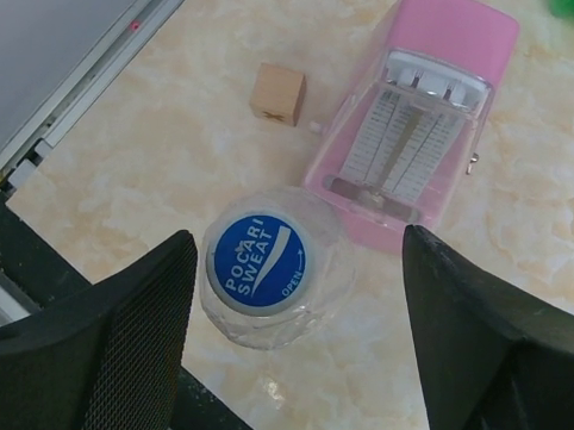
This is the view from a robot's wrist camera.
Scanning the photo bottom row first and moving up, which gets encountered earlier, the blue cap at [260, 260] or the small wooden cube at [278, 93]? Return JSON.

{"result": "the blue cap"}

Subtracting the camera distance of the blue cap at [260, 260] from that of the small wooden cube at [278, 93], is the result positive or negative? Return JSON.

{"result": "positive"}

